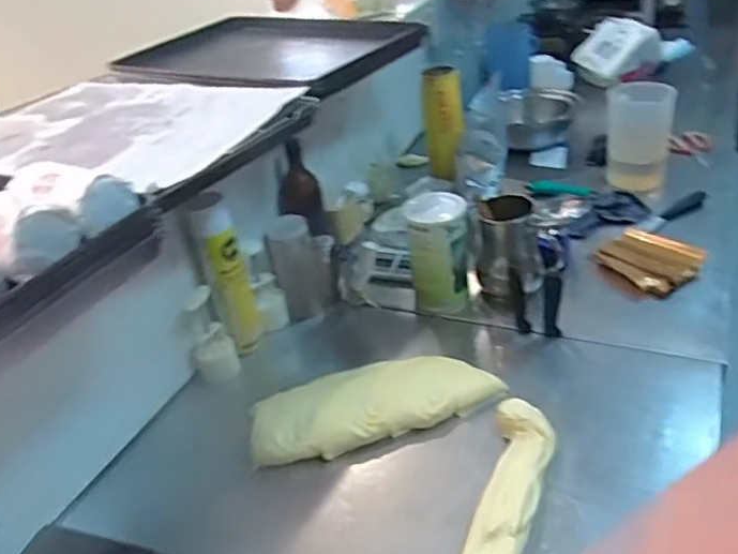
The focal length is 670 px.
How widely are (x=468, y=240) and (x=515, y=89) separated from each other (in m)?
0.54

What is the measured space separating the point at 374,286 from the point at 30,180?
718mm

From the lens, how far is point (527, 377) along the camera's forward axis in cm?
103.7

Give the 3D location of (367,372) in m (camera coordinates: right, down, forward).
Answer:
(-0.002, 0.151, 1.067)

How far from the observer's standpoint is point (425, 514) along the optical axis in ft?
2.96

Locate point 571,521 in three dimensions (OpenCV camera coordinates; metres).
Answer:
(0.245, 0.295, 0.819)

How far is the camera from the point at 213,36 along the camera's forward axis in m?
1.52

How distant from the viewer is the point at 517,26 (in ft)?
5.54

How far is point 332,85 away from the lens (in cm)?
115.9

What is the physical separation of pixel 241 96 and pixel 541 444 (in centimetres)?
73.4

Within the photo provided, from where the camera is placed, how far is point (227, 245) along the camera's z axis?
1.08 metres

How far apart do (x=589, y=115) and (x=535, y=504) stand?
3.249ft

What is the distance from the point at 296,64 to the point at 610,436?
1019 mm

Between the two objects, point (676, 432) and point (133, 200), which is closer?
point (133, 200)

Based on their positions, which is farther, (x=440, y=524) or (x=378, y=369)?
(x=378, y=369)

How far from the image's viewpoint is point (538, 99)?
1.61 metres

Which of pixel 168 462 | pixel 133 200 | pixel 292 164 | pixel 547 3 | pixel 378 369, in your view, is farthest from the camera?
pixel 547 3

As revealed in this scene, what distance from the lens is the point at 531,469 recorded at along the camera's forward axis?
862 mm

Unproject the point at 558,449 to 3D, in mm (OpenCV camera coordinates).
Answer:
(258, 235, 918)

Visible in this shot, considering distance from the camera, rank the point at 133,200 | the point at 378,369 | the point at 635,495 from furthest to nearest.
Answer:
1. the point at 378,369
2. the point at 635,495
3. the point at 133,200

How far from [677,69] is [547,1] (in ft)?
1.32

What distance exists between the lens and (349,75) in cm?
117.2

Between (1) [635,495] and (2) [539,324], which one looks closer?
(1) [635,495]
